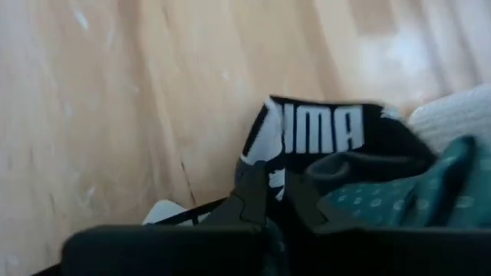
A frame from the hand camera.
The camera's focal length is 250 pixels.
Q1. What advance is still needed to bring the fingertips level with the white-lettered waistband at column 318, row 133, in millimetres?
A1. 21 mm

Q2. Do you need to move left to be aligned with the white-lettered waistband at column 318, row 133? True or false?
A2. False

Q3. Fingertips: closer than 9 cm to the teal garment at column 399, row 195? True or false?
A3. True

